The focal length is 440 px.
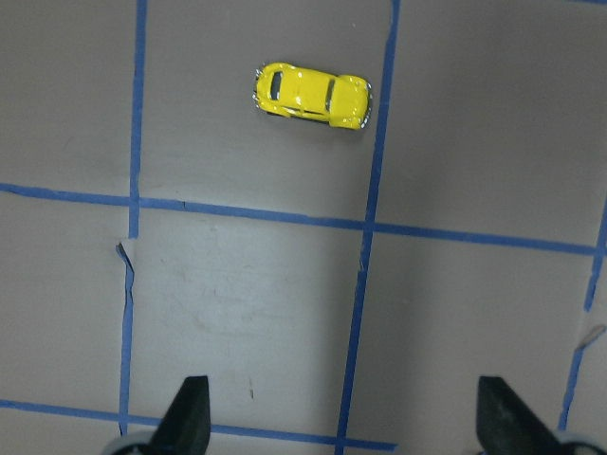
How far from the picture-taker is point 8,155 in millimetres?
430

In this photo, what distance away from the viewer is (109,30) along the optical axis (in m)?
0.41

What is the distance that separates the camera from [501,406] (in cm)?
12.7

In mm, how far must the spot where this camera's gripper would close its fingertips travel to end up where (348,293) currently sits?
290

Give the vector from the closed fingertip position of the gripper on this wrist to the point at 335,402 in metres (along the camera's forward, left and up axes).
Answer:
(0.303, -0.017, -0.128)

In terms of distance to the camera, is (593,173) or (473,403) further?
(473,403)

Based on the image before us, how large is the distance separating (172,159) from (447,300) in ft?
1.02

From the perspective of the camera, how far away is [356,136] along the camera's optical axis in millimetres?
430

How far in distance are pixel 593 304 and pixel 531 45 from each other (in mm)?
269

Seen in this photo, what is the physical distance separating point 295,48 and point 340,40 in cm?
4.4

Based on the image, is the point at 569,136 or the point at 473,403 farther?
the point at 473,403

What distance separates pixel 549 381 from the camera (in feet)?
1.52

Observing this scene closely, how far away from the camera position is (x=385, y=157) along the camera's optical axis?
0.43 meters

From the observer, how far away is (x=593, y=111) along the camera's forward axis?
428 mm

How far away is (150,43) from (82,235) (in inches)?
7.88

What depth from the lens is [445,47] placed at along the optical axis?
0.42 meters

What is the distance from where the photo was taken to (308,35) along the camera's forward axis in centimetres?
41.9

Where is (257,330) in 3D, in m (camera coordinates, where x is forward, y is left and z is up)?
(0.454, 0.052, -0.107)

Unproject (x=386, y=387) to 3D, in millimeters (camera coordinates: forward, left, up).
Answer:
(462, -83, -169)

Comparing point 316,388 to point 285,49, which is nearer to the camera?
point 285,49

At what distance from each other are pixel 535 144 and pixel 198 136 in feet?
1.08

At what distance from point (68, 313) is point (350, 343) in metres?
0.29

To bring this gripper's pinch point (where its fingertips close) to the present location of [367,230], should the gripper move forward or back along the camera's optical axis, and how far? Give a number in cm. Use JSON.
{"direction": "forward", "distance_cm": 28.0}

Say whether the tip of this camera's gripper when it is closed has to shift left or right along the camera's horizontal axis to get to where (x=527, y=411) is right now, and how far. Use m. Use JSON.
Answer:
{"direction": "right", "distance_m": 0.049}

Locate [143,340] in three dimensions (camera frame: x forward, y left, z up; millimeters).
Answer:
(454, 170, -118)
